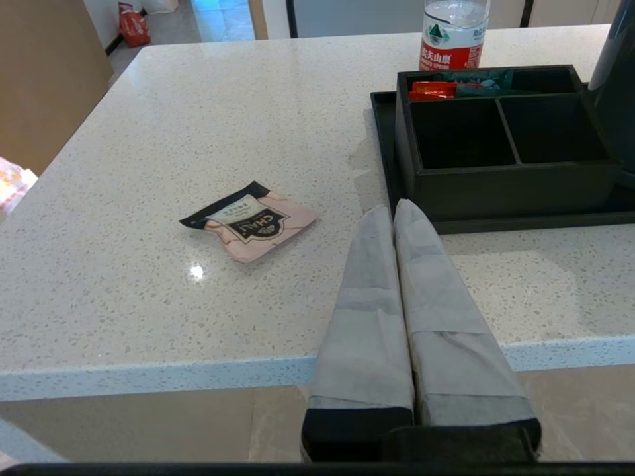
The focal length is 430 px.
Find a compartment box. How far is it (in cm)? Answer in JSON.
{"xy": [506, 156], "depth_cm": 35.6}
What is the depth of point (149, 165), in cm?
46.3
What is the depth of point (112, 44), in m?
2.954
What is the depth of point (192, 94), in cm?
57.9
